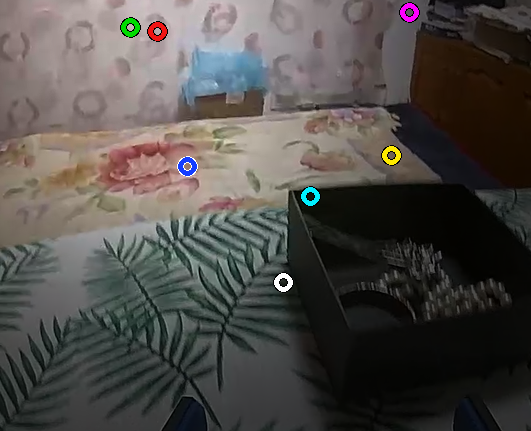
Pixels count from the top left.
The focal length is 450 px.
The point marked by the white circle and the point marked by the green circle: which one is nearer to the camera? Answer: The point marked by the white circle
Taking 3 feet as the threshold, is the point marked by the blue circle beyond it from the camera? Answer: Yes
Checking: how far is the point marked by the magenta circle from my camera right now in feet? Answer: 6.8 feet
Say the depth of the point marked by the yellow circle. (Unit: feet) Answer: 4.0 feet
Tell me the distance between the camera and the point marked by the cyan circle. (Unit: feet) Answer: 0.9 feet
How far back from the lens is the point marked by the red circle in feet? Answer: 6.1 feet
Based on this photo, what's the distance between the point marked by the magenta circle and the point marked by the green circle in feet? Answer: 4.5 feet
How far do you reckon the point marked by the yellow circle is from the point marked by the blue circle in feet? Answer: 1.8 feet
